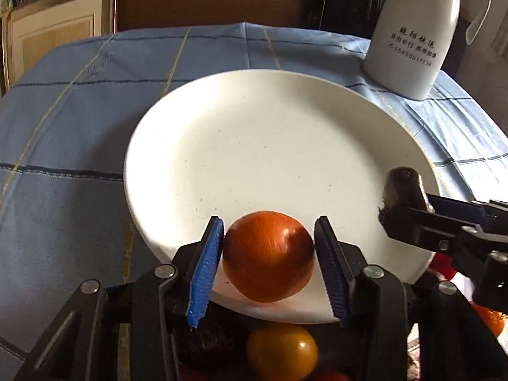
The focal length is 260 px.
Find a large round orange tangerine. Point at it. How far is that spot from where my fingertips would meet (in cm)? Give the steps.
Where the fingertips would meet: at (267, 227), depth: about 13.1 cm
Large round orange tangerine: at (268, 249), depth: about 10.2 cm
Ahead = object depth - fingertip depth = 10.2 - 13.1 = -2.9 cm
Right of the fingertips: about 0.0 cm
Down from the fingertips: about 0.2 cm
Total distance = sqrt(ahead^2 + right^2 + down^2) = sqrt((-2.9)^2 + 0.0^2 + 0.2^2) = 2.9 cm
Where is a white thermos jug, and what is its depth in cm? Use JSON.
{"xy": [411, 38], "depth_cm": 32.2}
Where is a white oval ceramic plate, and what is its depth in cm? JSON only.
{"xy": [233, 144], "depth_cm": 22.7}
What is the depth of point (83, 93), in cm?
26.3
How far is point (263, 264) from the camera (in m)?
0.100
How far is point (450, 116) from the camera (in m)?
0.373
